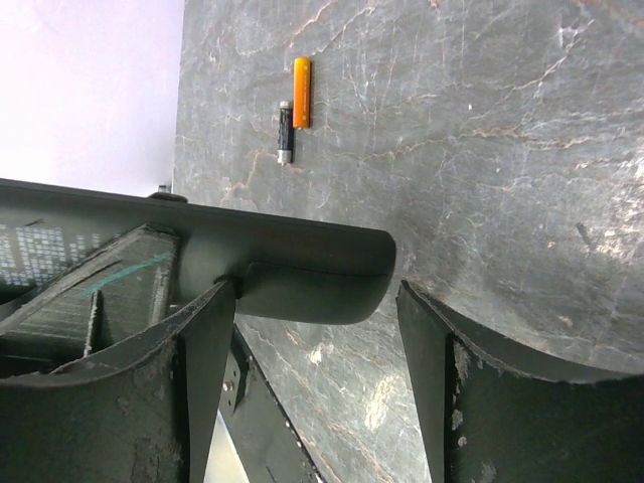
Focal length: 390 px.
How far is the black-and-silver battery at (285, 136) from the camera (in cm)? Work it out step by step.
Real size ≈ 4.3 cm
Edges: (284, 164), (288, 101)
Apparent size = √((288 - 284)² + (164 - 101)²) = 63 px
Distance from the camera = focal length × real size / apparent size = 390 × 4.3 / 63 = 26.6 cm
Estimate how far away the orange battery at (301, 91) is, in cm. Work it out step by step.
Real size ≈ 4.3 cm
Edges: (301, 128), (302, 57)
Apparent size = √((302 - 301)² + (128 - 57)²) = 71 px
Distance from the camera = focal length × real size / apparent size = 390 × 4.3 / 71 = 23.6 cm
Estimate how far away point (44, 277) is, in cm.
14.0
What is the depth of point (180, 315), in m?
0.109
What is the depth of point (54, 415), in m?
0.049
